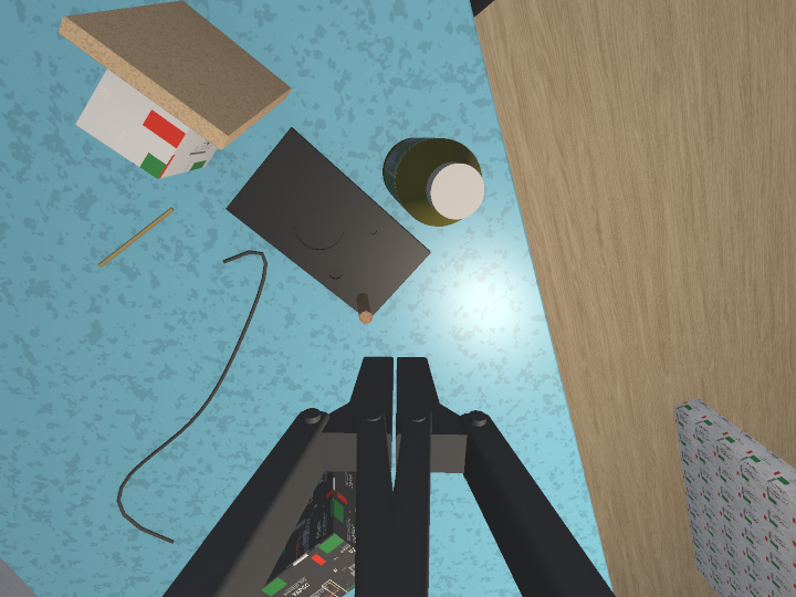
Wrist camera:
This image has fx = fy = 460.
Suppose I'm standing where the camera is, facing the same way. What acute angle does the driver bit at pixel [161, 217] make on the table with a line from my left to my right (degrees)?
35
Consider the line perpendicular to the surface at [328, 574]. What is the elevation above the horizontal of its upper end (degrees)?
90
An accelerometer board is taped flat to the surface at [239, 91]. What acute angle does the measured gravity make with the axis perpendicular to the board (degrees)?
69
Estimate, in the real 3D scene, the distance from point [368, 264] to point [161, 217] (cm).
16.9
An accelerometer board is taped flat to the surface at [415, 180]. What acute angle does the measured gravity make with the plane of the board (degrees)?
27
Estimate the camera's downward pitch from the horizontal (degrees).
69
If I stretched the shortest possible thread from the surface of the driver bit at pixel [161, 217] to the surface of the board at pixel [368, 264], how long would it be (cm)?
4.1
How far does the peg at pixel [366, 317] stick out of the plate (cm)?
4.5
